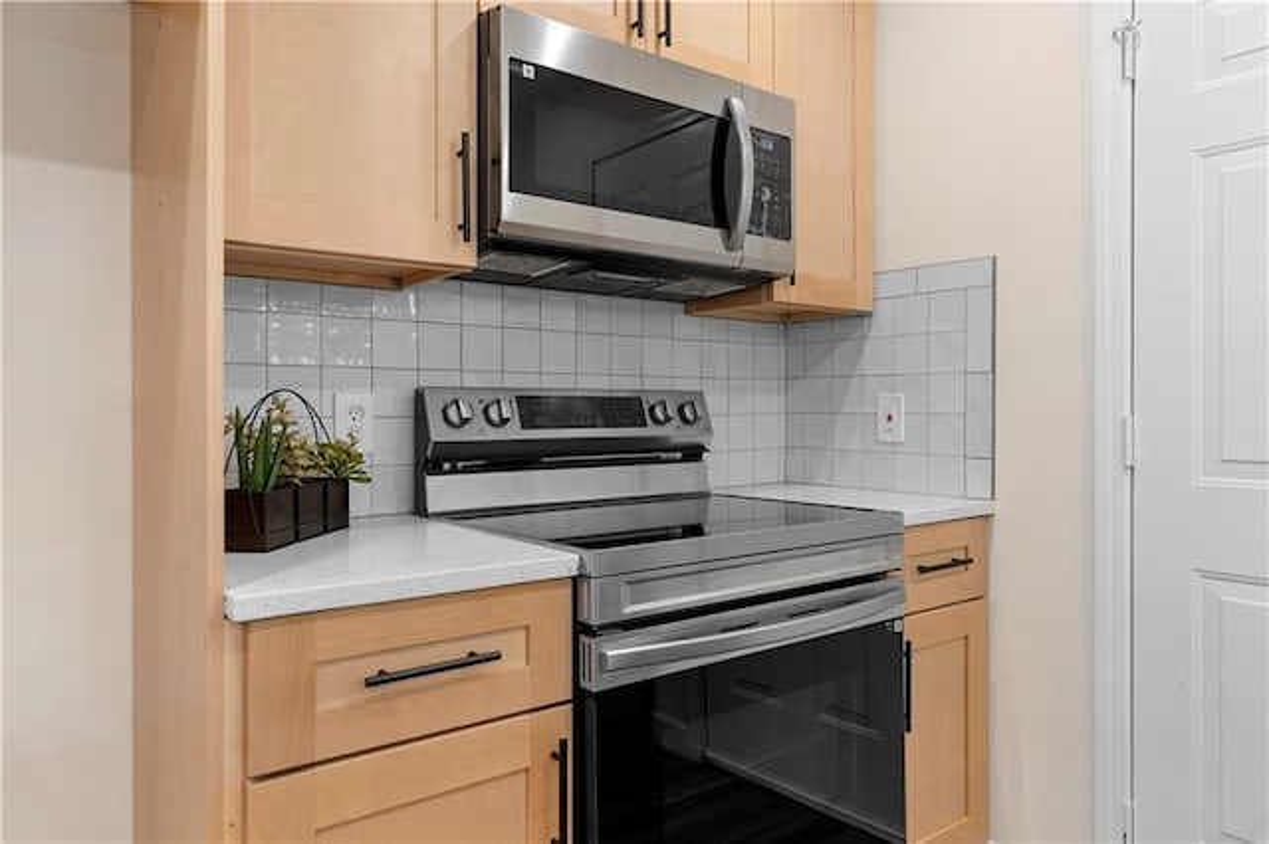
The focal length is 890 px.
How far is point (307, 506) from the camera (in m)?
1.469
